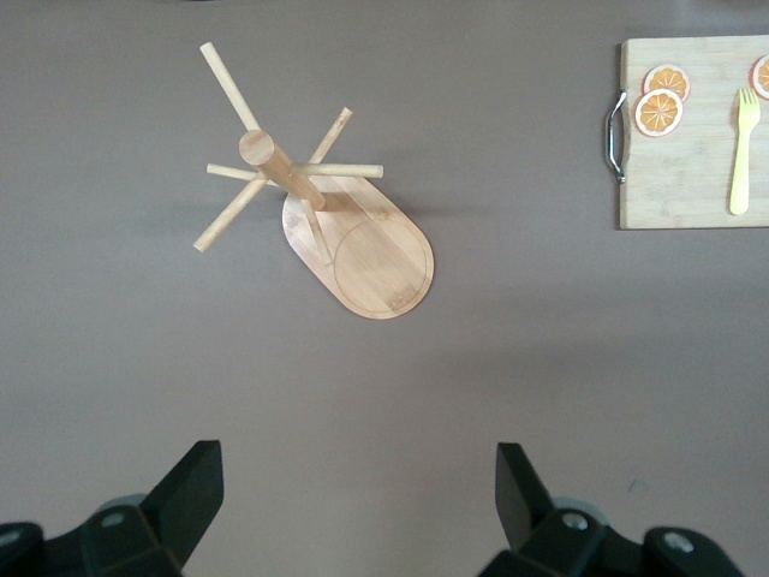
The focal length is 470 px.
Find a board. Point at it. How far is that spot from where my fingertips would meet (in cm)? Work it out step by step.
Where the fingertips would meet: at (358, 469), depth ~ 16.4 cm
Board: at (677, 186), depth ~ 59.4 cm
Ahead = object depth - fingertip depth = 59.4 - 16.4 = 43.0 cm
Right of the fingertips ~ 38.2 cm
Down from the fingertips ~ -19.9 cm
Total distance = sqrt(ahead**2 + right**2 + down**2) = sqrt(43.0**2 + 38.2**2 + (-19.9)**2) = 60.9 cm
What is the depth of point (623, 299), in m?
0.620
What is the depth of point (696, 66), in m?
0.584
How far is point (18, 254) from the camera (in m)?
0.604
